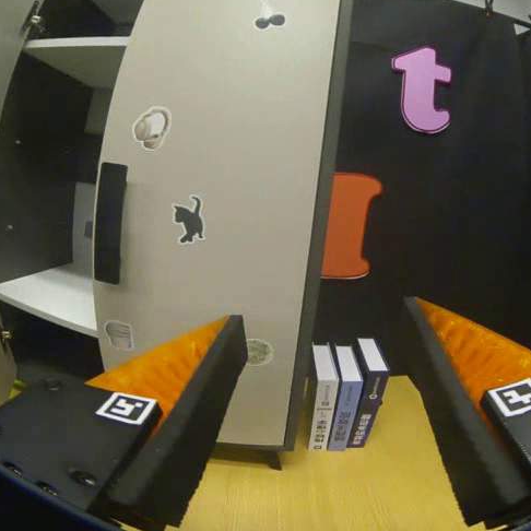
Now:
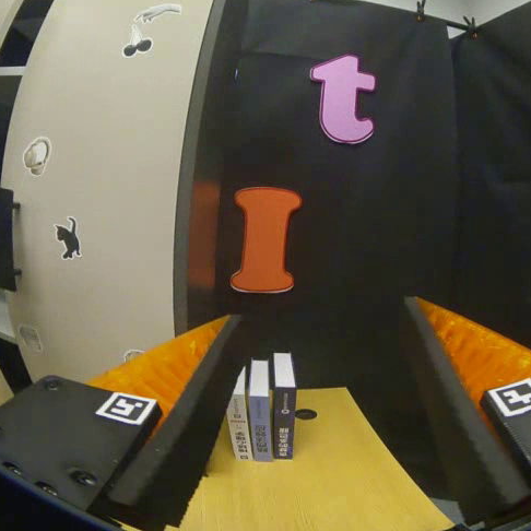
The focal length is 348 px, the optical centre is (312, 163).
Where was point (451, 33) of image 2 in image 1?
[517, 30]
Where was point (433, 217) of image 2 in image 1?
[502, 209]
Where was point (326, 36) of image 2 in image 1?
[404, 28]
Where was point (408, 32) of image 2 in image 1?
[479, 27]
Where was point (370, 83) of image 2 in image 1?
[447, 75]
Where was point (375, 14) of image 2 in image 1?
[449, 9]
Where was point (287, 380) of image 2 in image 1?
[378, 365]
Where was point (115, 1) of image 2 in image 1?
out of view
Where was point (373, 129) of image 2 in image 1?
[449, 120]
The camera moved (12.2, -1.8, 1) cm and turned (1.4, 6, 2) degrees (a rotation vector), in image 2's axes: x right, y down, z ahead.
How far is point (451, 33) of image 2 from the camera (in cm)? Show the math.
Same point in image 1: (517, 30)
Lens distortion: too large to triangulate
Depth ≈ 117.3 cm
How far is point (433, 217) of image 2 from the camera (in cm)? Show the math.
Same point in image 1: (502, 209)
Lens distortion: too large to triangulate
Depth ≈ 99.3 cm
